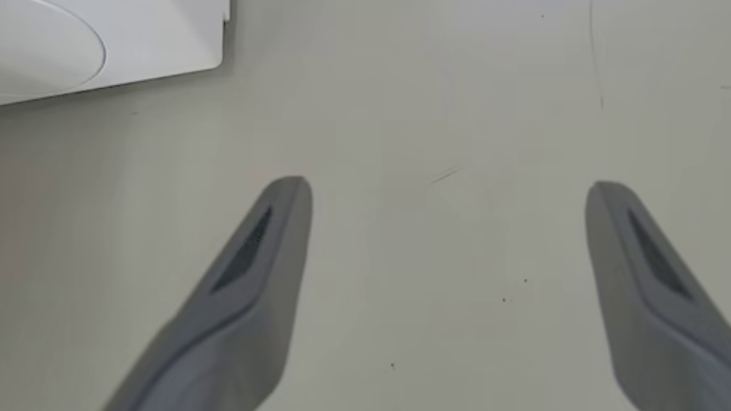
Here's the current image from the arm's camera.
Can you tell how far the spot at pixel [411, 12] is from the camera in millimetres?
=> 435
Quick one: depth of the spot at pixel [422, 312] in millimetres?
=> 367
What depth does the camera see the spot at pixel [259, 44] at in millimetres?
=> 448
